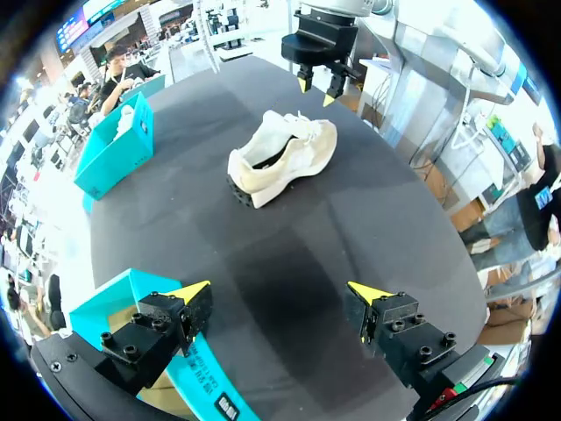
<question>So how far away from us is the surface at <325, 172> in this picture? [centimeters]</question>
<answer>41.2 centimeters</answer>
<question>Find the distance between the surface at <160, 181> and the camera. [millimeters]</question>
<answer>432 millimeters</answer>
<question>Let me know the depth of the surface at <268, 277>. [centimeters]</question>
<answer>32.4 centimeters</answer>
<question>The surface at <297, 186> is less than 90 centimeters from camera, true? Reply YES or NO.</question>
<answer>YES</answer>
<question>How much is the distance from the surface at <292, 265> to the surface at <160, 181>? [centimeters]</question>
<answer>40.9 centimeters</answer>
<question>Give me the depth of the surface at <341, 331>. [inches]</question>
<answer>10.8 inches</answer>
